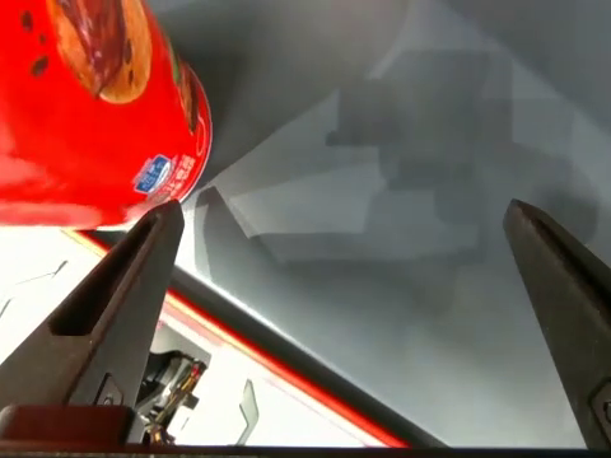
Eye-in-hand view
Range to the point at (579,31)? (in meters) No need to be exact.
About 0.16m.
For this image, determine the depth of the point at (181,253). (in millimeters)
About 149mm.
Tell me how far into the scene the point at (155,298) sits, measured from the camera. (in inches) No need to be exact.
About 4in.
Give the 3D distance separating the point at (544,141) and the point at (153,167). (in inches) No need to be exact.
About 6in.
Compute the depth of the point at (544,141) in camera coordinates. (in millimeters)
About 163mm.
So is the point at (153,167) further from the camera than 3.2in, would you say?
Yep.
